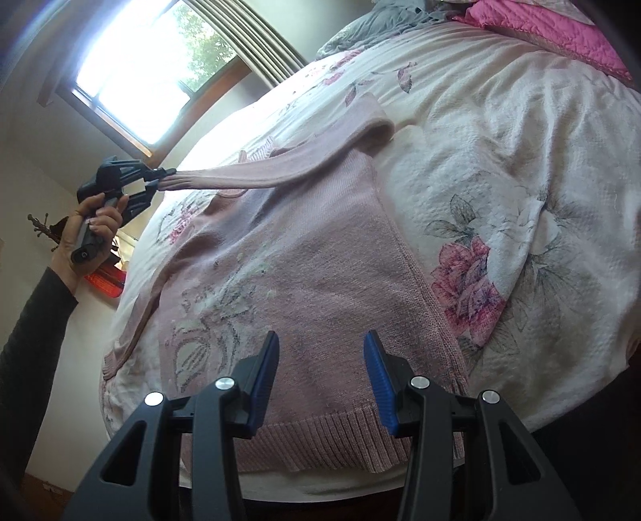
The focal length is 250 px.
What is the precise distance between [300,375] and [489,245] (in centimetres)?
21.4

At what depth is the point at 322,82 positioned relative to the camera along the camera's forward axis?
1.823 ft

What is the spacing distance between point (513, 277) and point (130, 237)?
10.796 ft

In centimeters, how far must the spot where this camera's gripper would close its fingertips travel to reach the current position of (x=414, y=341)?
9.4

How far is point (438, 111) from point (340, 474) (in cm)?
47.7

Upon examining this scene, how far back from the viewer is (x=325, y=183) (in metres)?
0.314

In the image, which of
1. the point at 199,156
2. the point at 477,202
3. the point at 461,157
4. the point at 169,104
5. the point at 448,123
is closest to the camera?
the point at 477,202

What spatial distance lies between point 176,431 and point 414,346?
176 millimetres

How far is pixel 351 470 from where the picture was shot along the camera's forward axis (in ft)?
0.652

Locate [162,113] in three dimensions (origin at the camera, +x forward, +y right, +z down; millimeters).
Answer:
(1576, -1487, -1504)

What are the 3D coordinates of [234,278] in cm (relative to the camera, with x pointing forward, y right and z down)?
(33.9, -12.5, 0.7)

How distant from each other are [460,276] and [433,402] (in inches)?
5.74

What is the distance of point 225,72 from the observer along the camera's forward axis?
4.628 feet

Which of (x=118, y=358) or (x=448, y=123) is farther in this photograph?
(x=118, y=358)

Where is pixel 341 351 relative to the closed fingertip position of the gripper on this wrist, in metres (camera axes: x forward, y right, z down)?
(0.088, 0.018, 0.035)

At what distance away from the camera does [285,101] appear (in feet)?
2.306

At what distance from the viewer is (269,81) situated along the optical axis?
1.420 metres

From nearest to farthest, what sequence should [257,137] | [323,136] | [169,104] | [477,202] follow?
[477,202]
[323,136]
[257,137]
[169,104]

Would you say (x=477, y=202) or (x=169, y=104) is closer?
(x=477, y=202)

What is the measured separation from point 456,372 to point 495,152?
22.4 cm

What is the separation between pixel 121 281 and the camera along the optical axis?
179.5 cm

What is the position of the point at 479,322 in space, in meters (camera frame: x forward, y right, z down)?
(0.164, 0.126, 0.039)

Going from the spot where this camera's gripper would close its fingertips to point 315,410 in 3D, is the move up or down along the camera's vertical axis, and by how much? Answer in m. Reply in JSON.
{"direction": "down", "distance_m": 0.099}

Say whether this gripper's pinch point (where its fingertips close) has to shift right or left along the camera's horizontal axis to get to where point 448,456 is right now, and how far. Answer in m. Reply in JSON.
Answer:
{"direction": "right", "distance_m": 0.032}

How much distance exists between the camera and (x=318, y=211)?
0.290 metres

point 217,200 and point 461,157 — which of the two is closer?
point 461,157

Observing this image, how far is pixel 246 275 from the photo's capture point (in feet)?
1.053
